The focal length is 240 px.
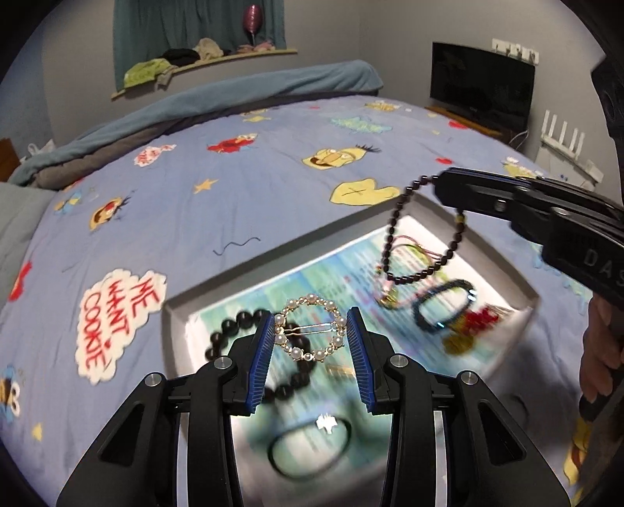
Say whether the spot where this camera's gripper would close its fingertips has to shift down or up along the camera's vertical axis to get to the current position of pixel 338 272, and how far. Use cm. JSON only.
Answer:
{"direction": "up", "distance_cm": 2.1}

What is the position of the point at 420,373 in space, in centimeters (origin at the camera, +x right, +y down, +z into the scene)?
(3.6, 3.9, 6.8)

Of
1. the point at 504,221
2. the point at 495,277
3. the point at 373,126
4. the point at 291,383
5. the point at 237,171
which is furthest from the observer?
the point at 373,126

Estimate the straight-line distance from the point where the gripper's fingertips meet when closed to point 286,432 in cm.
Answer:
8.8

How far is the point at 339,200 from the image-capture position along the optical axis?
311mm

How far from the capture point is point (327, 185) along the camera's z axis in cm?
34.3

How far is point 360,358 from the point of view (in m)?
0.085

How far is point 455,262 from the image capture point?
0.729 ft

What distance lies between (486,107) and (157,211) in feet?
5.211

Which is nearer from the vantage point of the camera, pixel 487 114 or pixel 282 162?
pixel 282 162

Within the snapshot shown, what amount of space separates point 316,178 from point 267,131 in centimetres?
32.1

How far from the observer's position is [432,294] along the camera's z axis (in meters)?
0.202

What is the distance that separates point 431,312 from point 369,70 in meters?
1.158

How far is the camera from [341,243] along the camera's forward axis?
0.805ft

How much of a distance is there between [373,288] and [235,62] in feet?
7.027

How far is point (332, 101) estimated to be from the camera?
0.821m

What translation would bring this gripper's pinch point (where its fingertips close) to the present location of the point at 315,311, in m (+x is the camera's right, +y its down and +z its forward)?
(0.003, 0.011, 0.071)

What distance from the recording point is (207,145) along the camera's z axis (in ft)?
1.786

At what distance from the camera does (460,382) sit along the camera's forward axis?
6.1 cm

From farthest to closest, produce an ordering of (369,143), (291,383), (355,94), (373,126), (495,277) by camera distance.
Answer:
1. (355,94)
2. (373,126)
3. (369,143)
4. (495,277)
5. (291,383)

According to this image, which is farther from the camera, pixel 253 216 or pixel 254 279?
pixel 253 216

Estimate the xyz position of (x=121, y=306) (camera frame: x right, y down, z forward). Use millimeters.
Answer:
(-217, 56, 207)

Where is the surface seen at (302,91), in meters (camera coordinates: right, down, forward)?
(-0.037, -0.688, 0.823)

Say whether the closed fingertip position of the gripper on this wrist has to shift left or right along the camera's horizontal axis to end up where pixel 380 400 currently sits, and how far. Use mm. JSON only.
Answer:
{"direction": "right", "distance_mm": 22}

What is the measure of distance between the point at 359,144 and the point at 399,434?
50.5cm

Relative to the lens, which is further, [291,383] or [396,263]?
[396,263]

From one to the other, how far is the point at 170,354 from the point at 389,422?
0.171 metres
